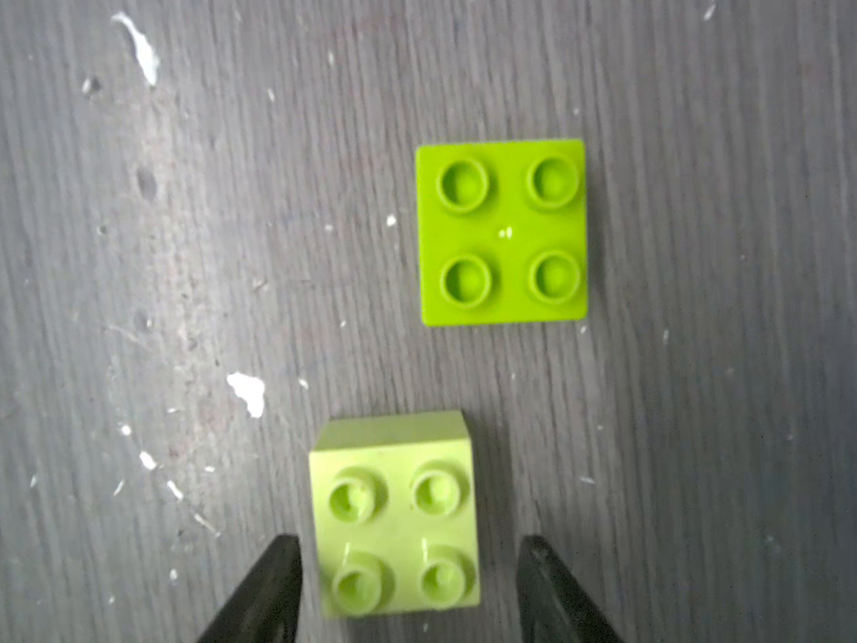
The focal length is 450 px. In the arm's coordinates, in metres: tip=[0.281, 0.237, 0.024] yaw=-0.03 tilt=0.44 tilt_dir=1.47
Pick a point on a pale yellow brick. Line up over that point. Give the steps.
Pale yellow brick: pixel (395, 515)
Spot straight below the gripper: (426, 556)
Offset right in the picture ≈ -0.006 m
Offset up in the picture ≈ 0.012 m
Picture right, in the arm's axes = (cos(yaw), sin(yaw)) = (cos(-0.03), sin(-0.03)) = (1.000, -0.030)
Picture up, in the arm's axes = (-sin(yaw), cos(yaw)) = (0.030, 1.000)
Move = offset right × picture right + offset up × picture up = -0.006 × (1.000, -0.030) + 0.012 × (0.030, 1.000) = (-0.006, 0.012) m
Goal = tip + move = (0.281, 0.237) + (-0.006, 0.012) = (0.275, 0.249) m
Distance to move = √((-0.006)² + 0.012²) = 0.013 m
Lined up to begin with (within 0.02 m)? 0.013 < 0.02, so yes
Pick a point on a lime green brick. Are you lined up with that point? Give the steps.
Lime green brick: pixel (499, 231)
Spot straight below the gripper: (426, 556)
Offset right in the picture ≈ 0.012 m
Offset up in the picture ≈ 0.062 m
Picture right, in the arm's axes = (cos(yaw), sin(yaw)) = (cos(-0.03), sin(-0.03)) = (1.000, -0.030)
Picture up, in the arm's axes = (-sin(yaw), cos(yaw)) = (0.030, 1.000)
Move = offset right × picture right + offset up × picture up = 0.012 × (1.000, -0.030) + 0.062 × (0.030, 1.000) = (0.014, 0.062) m
Goal = tip + move = (0.281, 0.237) + (0.014, 0.062) = (0.295, 0.299) m
Distance to move = √(0.014² + 0.062²) = 0.064 m
Lined up (within 0.02 m)? 0.064 ≥ 0.02, so no
